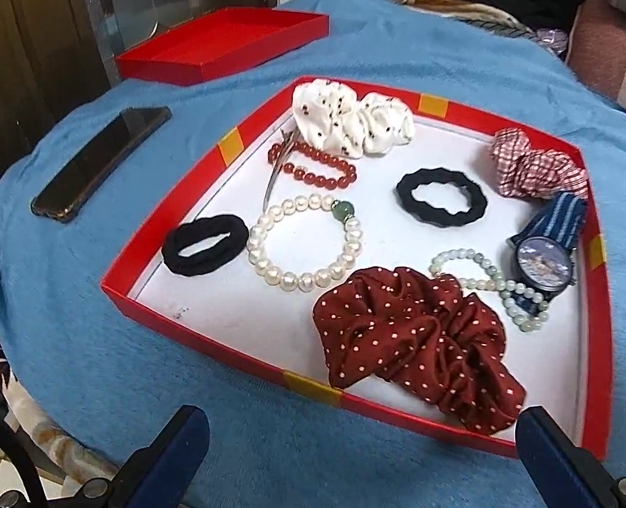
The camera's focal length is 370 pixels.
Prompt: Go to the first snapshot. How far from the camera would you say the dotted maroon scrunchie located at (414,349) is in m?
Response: 0.132

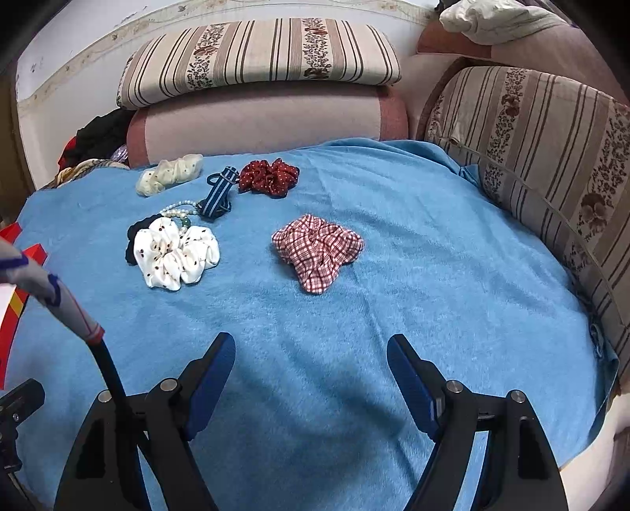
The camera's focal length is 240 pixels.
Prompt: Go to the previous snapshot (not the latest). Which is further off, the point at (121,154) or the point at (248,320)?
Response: point at (121,154)

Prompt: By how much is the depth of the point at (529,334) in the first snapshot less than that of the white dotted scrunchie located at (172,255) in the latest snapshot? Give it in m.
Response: 0.037

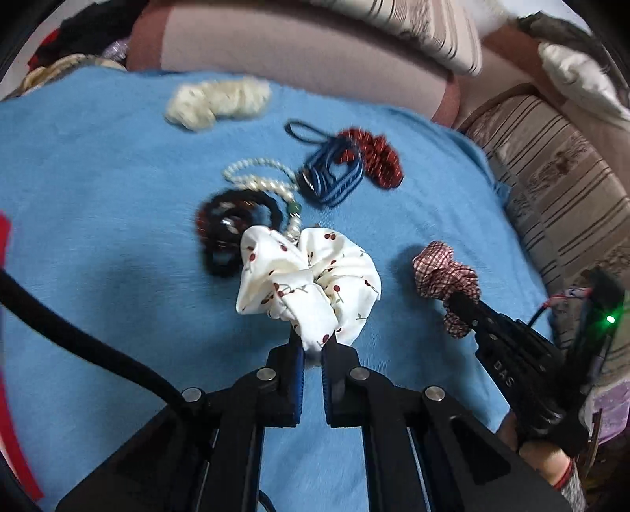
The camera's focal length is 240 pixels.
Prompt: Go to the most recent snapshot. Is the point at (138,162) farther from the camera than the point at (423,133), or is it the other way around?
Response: point at (423,133)

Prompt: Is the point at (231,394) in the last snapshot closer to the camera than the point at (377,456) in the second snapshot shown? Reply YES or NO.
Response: YES

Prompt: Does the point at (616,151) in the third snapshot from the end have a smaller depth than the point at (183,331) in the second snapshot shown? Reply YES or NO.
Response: NO

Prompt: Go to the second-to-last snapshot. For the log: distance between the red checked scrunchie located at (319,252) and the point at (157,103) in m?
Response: 0.639

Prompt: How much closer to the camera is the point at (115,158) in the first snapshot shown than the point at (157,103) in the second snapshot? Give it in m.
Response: 0.135

